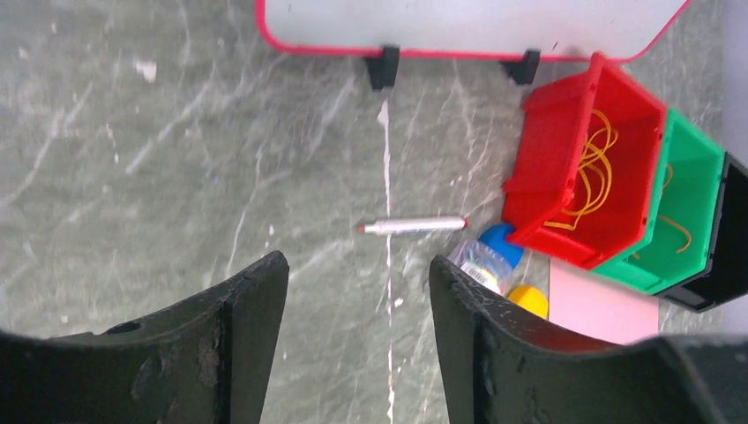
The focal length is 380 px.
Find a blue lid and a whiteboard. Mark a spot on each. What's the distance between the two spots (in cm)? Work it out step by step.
Blue lid: at (499, 230), depth ≈ 36.8 cm
Whiteboard: at (437, 28), depth ≈ 29.7 cm
Gap across the image ≈ 17.6 cm
Depth gap = 36.8 - 29.7 = 7.1 cm
Straight-line distance = √(gap across the image² + depth gap²) = √(17.6² + 7.1²) = 19.0 cm
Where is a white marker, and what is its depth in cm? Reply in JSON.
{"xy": [388, 225], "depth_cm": 32.2}
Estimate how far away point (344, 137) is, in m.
0.314
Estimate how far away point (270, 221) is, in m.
0.288
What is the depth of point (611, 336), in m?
0.470
